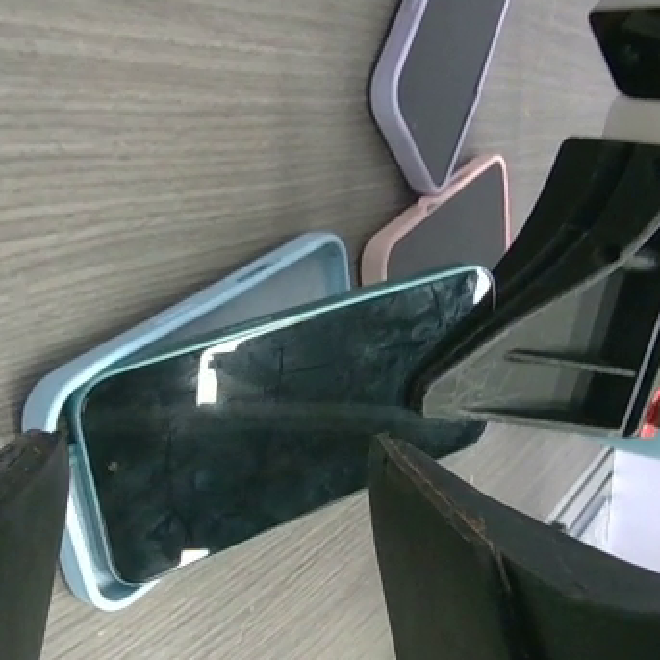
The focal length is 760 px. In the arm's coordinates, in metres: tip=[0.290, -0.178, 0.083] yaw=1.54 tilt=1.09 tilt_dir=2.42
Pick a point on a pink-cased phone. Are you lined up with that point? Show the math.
Pink-cased phone: at (455, 226)
Going straight down, the gripper lands at: (2, 406)
Error right in the picture ≈ 0.253 m
Error up in the picture ≈ 0.055 m
Picture right, in the arm's axes = (cos(yaw), sin(yaw)) = (cos(1.54), sin(1.54)) = (0.031, 1.000)
Picture up, in the arm's axes = (-sin(yaw), cos(yaw)) = (-1.000, 0.031)
Move = error right × picture right + error up × picture up = 0.253 × (0.031, 1.000) + 0.055 × (-1.000, 0.031) = (-0.047, 0.255) m
Target = tip + move = (0.290, -0.178) + (-0.047, 0.255) = (0.243, 0.077) m
Length of the move = √((-0.047)² + 0.255²) = 0.259 m
Lined up (within 0.02 m)? 0.259 ≥ 0.02, so no
